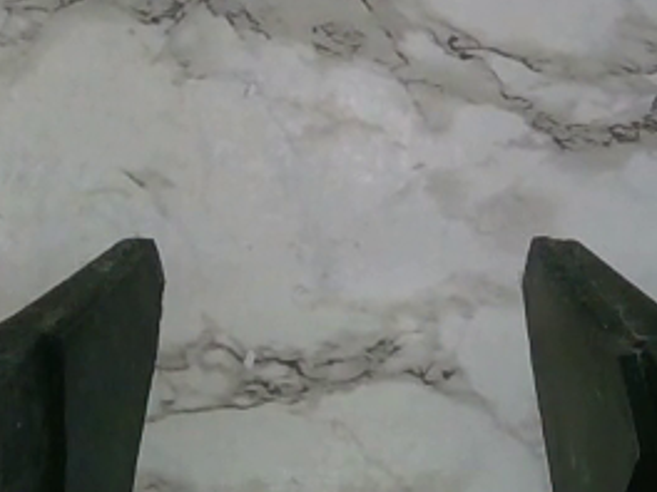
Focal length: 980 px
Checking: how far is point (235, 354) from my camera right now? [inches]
11.6 in.
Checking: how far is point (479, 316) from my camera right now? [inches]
11.9 in.
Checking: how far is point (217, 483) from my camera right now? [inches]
11.7 in.
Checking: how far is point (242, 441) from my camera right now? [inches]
11.7 in.
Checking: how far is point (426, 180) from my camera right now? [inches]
11.8 in.
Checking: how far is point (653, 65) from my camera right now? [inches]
12.1 in.
